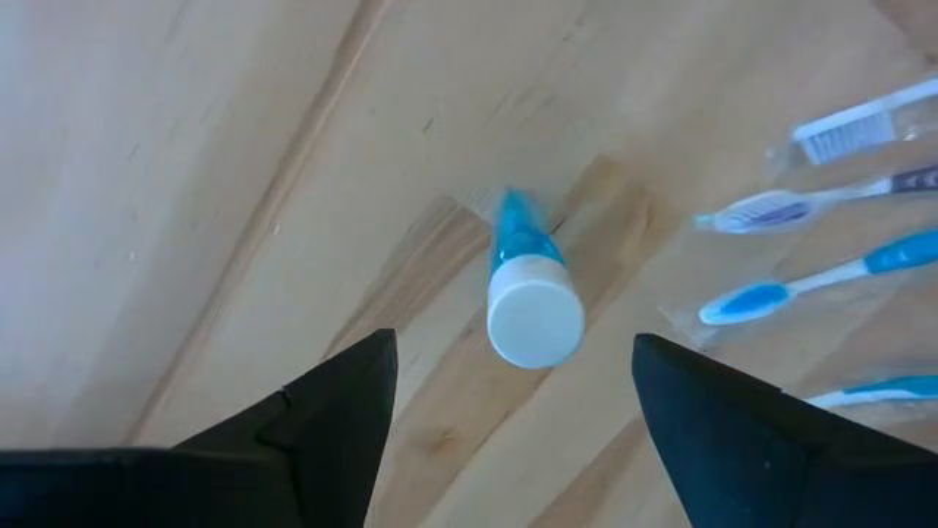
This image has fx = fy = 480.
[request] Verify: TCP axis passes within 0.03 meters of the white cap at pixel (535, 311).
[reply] yes
